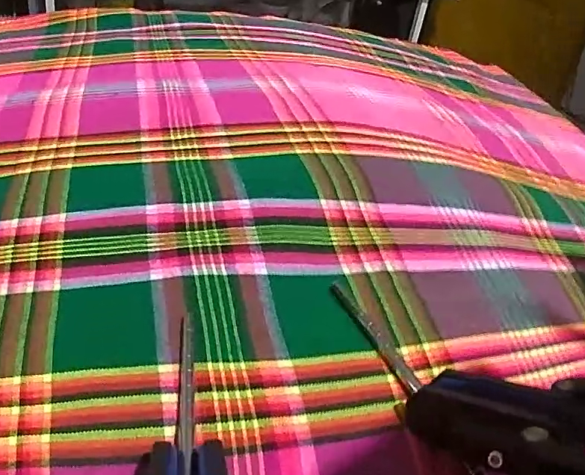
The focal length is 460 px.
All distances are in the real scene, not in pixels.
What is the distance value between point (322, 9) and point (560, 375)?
151.1cm

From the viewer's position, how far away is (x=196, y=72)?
0.985 ft

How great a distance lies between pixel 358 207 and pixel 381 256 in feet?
0.099

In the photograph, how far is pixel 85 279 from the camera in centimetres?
15.1

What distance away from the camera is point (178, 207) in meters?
0.188

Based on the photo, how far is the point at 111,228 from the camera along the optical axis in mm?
172

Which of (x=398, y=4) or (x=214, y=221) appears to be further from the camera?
(x=398, y=4)

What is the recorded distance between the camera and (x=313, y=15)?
1.441 m

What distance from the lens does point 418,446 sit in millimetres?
135

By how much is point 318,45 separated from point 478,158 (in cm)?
19.7

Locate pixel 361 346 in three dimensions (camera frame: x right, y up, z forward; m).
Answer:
(0.025, -0.037, 0.158)

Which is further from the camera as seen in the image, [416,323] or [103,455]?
[416,323]

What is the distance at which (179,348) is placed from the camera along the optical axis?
0.139 meters

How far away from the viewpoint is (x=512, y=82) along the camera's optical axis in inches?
21.98

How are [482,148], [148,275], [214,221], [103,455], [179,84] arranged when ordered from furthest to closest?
1. [482,148]
2. [179,84]
3. [214,221]
4. [148,275]
5. [103,455]

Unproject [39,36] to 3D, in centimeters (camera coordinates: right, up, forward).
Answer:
(-21.3, 19.9, 34.9)

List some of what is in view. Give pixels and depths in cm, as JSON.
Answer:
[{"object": "thin metal utensil", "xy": [184, 374], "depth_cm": 13.1}]

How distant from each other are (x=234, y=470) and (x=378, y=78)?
0.338 metres
